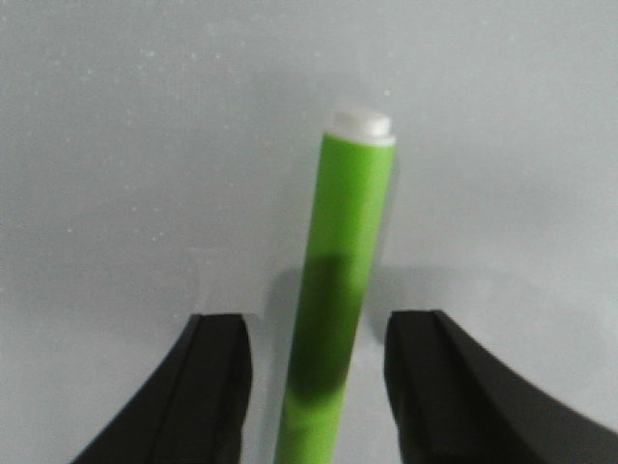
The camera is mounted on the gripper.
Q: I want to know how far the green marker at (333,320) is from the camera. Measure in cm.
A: 10.7
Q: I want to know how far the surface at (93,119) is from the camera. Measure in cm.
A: 10.5
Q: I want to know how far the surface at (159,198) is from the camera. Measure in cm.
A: 11.1
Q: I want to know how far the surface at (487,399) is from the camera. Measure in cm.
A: 7.8
